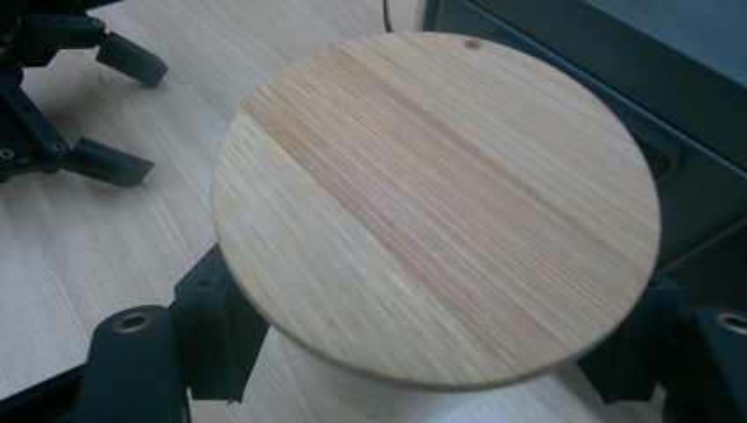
what depth is the round wooden lid at
About 6.3 cm.
how wide would u say the round wooden lid is
About 7.3 cm.
